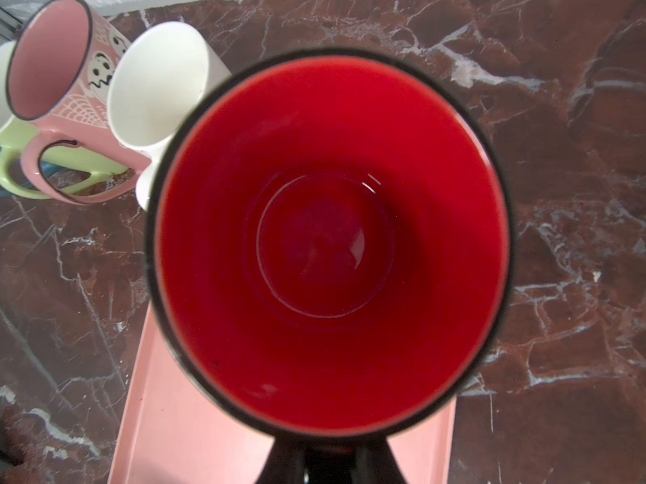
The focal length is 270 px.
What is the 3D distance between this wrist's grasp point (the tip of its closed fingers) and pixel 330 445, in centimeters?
3.3

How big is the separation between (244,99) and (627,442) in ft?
0.858

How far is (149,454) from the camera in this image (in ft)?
0.822

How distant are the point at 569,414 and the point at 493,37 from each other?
25.9 centimetres

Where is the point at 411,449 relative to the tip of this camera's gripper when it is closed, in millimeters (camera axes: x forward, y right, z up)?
(93, 61, -83)

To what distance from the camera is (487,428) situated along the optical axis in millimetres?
179

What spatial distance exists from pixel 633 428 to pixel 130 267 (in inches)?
16.60

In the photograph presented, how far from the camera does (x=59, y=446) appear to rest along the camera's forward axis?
28.9 centimetres

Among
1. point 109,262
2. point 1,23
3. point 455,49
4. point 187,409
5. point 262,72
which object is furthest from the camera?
point 1,23

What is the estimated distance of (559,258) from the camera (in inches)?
7.15

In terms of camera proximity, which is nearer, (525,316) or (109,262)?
(525,316)

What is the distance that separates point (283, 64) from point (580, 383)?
0.234 meters

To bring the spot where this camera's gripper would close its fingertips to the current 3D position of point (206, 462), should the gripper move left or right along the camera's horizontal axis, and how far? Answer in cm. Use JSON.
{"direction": "left", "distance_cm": 9.9}

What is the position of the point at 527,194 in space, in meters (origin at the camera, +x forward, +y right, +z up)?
(0.193, 0.146, 0.032)

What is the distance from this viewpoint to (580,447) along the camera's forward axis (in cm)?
16.4

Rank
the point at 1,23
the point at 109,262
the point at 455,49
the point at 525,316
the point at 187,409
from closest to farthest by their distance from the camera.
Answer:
the point at 525,316, the point at 455,49, the point at 187,409, the point at 109,262, the point at 1,23

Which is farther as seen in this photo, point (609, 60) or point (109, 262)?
point (109, 262)

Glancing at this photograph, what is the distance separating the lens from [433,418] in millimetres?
186

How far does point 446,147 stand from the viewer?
74 millimetres

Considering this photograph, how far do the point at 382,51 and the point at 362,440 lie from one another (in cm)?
27.6

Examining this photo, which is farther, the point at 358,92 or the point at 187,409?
the point at 187,409

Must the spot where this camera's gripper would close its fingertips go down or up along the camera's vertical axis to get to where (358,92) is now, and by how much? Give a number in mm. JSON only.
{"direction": "up", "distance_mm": 89}

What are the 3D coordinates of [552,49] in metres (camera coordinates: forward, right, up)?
(0.203, 0.171, 0.135)

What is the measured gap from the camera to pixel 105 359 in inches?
11.30

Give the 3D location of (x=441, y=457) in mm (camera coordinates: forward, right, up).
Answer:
(177, 78, -133)

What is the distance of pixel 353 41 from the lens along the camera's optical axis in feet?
0.836

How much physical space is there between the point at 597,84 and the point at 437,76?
4.22 inches
